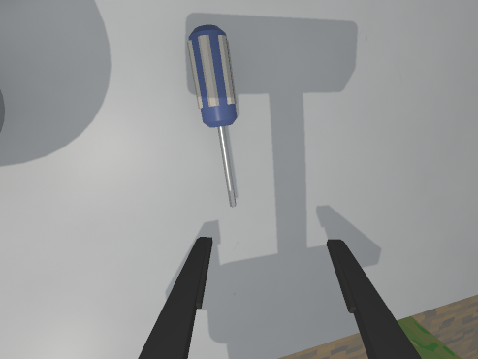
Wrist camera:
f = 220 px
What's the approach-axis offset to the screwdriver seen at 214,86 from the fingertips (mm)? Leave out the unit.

27

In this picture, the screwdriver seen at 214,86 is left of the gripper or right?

left

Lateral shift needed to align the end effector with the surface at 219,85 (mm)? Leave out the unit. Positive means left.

26

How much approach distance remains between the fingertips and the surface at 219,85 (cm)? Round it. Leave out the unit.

3

